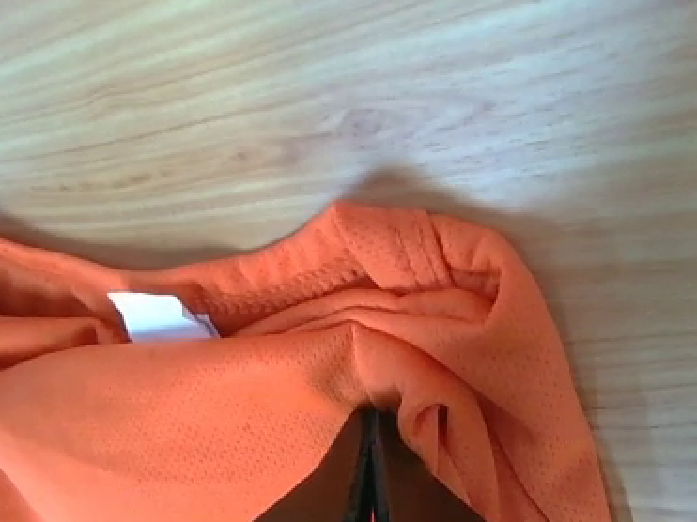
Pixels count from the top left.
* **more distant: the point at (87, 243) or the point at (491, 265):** the point at (87, 243)
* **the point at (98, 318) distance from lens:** 19 cm
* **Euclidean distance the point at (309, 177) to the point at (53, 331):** 10 cm
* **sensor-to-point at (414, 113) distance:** 11 cm
